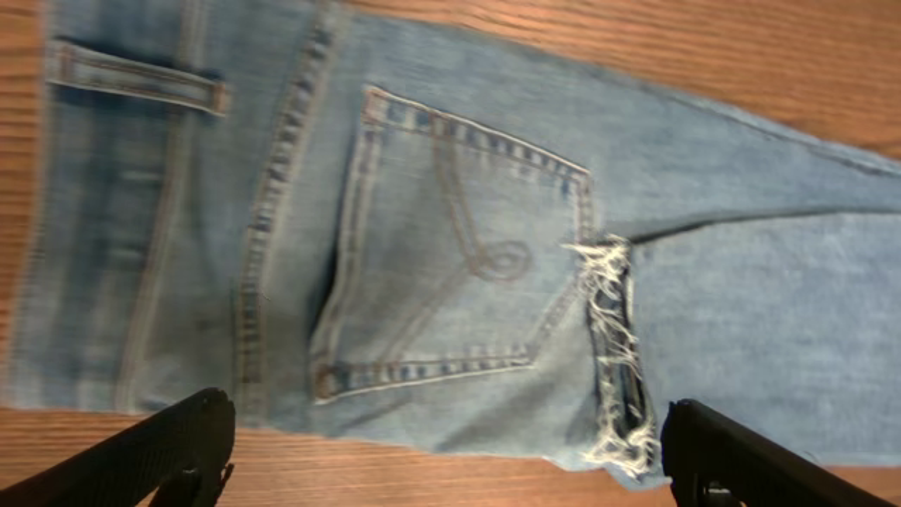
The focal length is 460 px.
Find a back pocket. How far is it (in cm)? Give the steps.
Location: (468, 204)
Endpoints: (431, 381), (486, 126)
Apparent size = sqrt((486 - 431)^2 + (381 - 126)^2) = 261 px
True size ≈ 13.4 cm
Depth = focal length * true size / apparent size = 460 * 13.4 / 261 = 23.6 cm
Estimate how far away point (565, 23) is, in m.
0.23
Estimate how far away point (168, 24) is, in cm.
19.5
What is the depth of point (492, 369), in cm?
24.7
